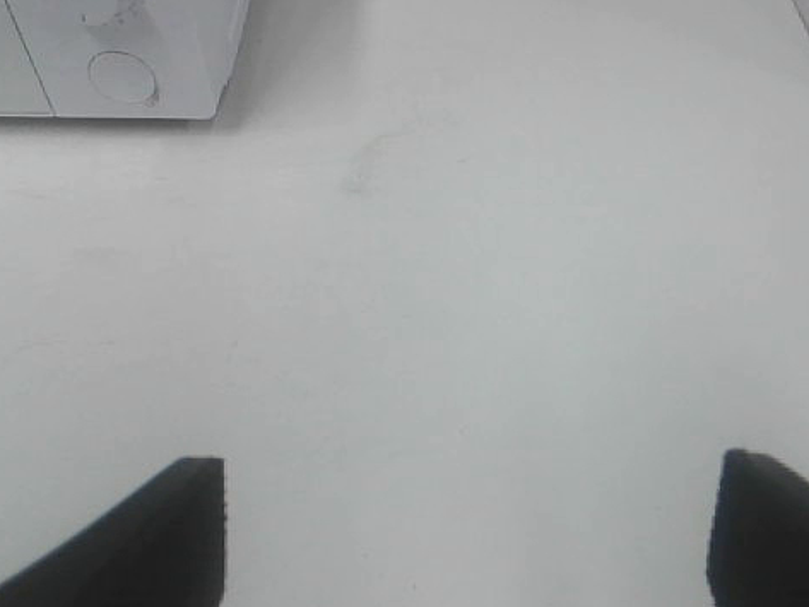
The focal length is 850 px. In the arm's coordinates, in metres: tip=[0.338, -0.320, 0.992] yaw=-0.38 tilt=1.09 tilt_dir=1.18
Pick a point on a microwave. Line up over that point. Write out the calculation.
Microwave: pixel (77, 17)
Going straight down, the gripper lands: below the image
Gap right in the image ≈ -0.186 m
Gap up in the image ≈ 0.330 m
Image right, in the arm's axes = (cos(yaw), sin(yaw)) = (cos(-0.38), sin(-0.38)) = (0.929, -0.371)
Image up, in the arm's axes = (-sin(yaw), cos(yaw)) = (0.371, 0.929)
Move = gap right * image right + gap up * image up = -0.186 * (0.929, -0.371) + 0.330 * (0.371, 0.929) = (-0.050, 0.376) m
Target = tip + move = (0.338, -0.320) + (-0.050, 0.376) = (0.288, 0.056) m
Distance to move = sqrt((-0.050)^2 + 0.376^2) = 0.379 m
Lined up before moving (within 0.02 m)? 0.379 >= 0.02, so no
